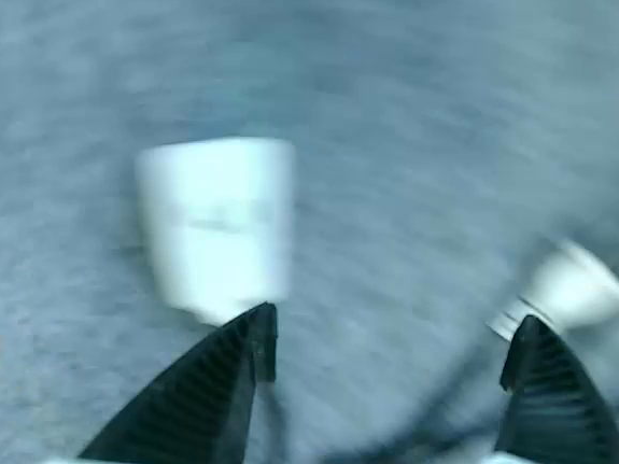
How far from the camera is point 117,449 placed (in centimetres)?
8.0

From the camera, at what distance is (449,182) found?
149 mm

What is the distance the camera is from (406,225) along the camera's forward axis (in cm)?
15.2

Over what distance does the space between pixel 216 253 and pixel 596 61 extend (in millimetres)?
128

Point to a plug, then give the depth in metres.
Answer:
(567, 285), 0.150 metres

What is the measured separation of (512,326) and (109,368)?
0.134 meters

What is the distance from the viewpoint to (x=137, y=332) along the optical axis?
0.159 m

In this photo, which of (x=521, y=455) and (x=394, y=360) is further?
(x=394, y=360)

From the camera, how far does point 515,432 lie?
0.083 m

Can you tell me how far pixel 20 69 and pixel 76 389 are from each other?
0.101 metres

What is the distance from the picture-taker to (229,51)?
0.139m

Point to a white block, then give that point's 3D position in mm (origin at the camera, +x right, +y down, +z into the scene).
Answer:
[217,226], at (-28, -2, 151)

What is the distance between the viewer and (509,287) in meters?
0.157

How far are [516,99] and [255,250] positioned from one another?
91mm

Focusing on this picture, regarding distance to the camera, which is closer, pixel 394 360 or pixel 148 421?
pixel 148 421

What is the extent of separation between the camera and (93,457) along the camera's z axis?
7.8 centimetres

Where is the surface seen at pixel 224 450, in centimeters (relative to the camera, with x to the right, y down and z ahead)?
(-1.5, 3.8, 8.6)

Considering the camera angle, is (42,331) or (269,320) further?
(42,331)

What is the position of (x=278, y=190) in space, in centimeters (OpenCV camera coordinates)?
(-1.0, -1.3, 14.9)
